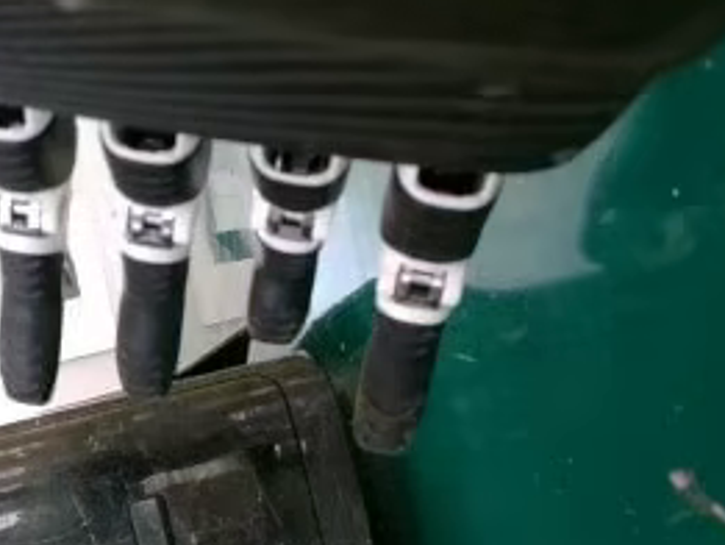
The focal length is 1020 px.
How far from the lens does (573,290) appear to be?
0.535ft

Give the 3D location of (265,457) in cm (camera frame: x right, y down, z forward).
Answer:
(-2.3, 4.5, 24.5)

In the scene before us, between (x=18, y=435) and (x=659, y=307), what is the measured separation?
0.514 feet

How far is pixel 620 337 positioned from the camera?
0.154m

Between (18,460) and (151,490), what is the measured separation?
1.30 inches

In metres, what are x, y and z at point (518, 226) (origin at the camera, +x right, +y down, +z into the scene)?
(0.027, -0.008, 0.174)

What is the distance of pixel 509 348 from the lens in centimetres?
18.8

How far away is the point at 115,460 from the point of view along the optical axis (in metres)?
0.235

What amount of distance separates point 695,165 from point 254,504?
15.0 centimetres

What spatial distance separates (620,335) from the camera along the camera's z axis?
15.4cm

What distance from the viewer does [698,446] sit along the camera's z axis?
14.1 cm

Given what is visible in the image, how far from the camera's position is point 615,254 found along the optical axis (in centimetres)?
15.0

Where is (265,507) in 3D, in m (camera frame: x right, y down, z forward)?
(-0.023, 0.057, 0.243)

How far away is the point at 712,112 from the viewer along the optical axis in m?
0.123

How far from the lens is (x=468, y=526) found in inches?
8.74
